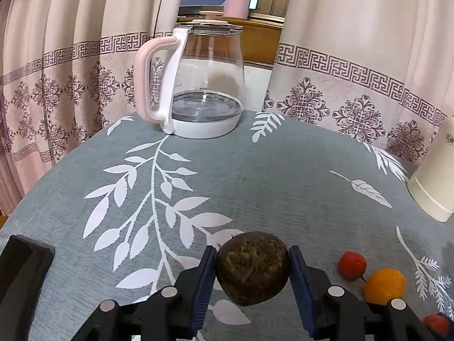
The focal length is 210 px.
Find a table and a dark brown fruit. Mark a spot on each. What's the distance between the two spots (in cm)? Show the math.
Table: pixel (288, 179), depth ≈ 27.6 cm
Dark brown fruit: pixel (253, 272), depth ≈ 10.2 cm
Offset across the image ≈ 7.8 cm
Depth offset = 27.6 − 10.2 = 17.4 cm
Straight-line distance = √(offset across the image² + depth offset²) = √(7.8² + 17.4²) = 19.1 cm
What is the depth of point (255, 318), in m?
0.142
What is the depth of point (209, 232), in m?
0.193
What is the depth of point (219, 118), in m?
0.320
